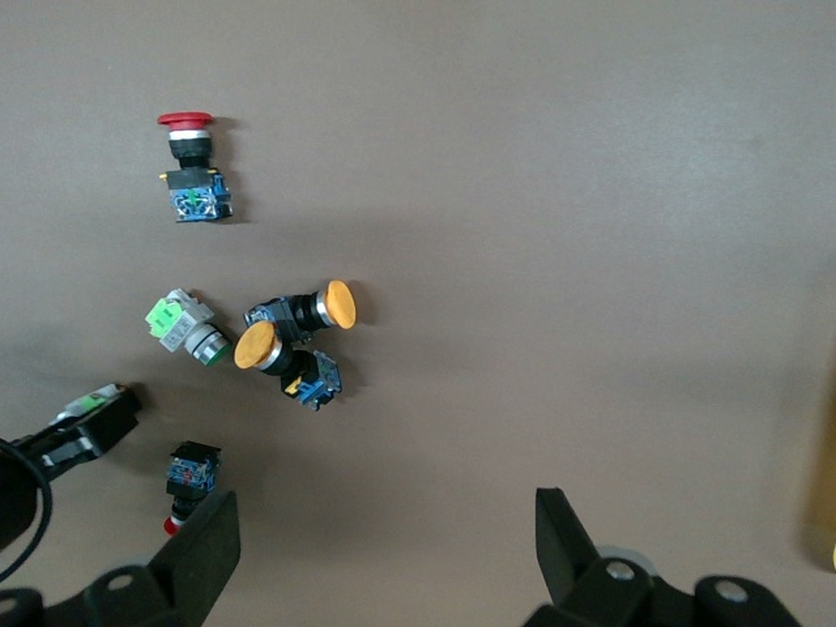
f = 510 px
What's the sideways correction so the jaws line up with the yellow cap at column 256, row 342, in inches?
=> left: 4.1 inches
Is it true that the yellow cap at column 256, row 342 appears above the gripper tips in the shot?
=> yes
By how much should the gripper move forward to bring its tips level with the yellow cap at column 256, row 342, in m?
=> 0.197 metres
